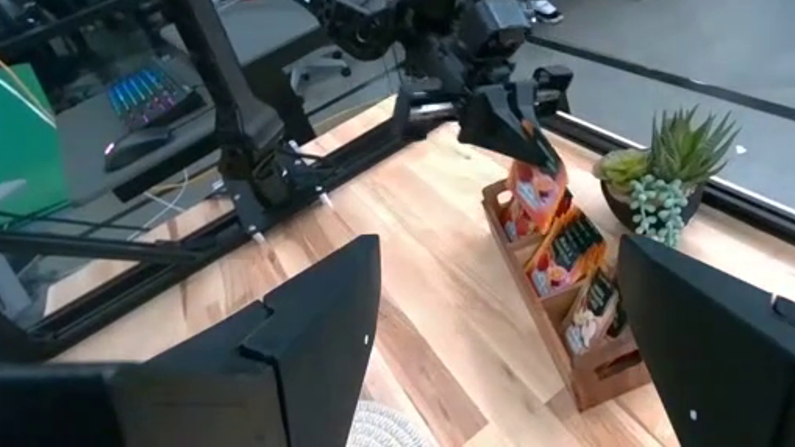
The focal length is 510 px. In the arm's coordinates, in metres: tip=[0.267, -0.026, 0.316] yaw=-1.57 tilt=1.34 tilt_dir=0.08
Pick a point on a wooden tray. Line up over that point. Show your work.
Wooden tray: at (605, 371)
Where the gripper would land: below the picture
Error right in the picture ≈ 0.004 m
Error up in the picture ≈ 0.153 m
Picture right, in the arm's axes = (cos(yaw), sin(yaw)) = (cos(-1.57), sin(-1.57)) = (0.001, -1.000)
Picture up, in the arm's axes = (-sin(yaw), cos(yaw)) = (1.000, 0.001)
Move = error right × picture right + error up × picture up = 0.004 × (0.001, -1.000) + 0.153 × (1.000, 0.001) = (0.153, -0.004) m
Goal = tip + move = (0.267, -0.026) + (0.153, -0.004) = (0.420, -0.030) m
Distance to move = √(0.153² + (-0.004)²) = 0.153 m
Already lined up (within 0.02 m)? 0.153 ≥ 0.02, so no
